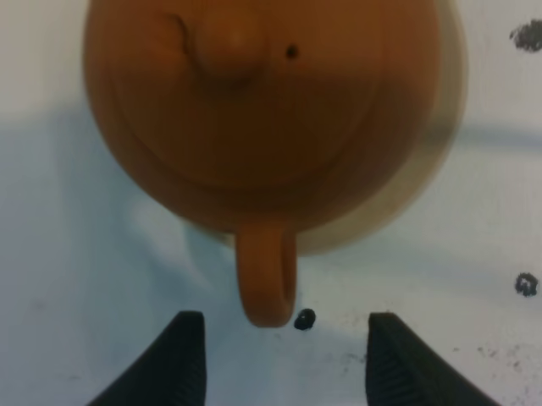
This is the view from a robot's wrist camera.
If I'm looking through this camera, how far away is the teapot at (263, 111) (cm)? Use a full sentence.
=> The distance from the camera to the teapot at (263, 111) is 10.2 centimeters.
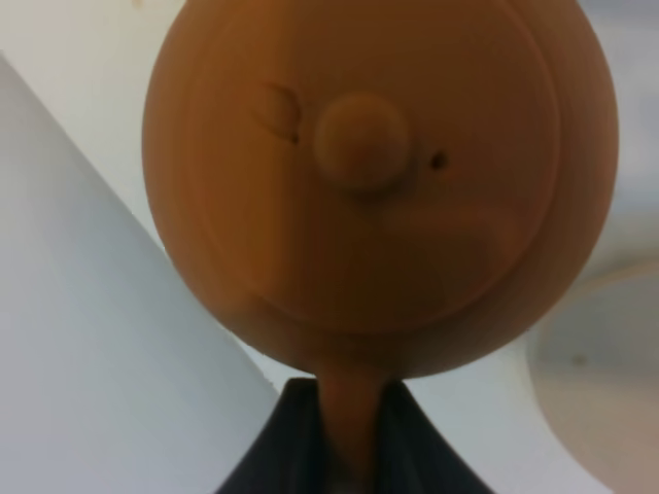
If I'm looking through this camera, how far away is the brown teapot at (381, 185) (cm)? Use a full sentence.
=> The distance from the camera to the brown teapot at (381, 185) is 9.2 centimeters.
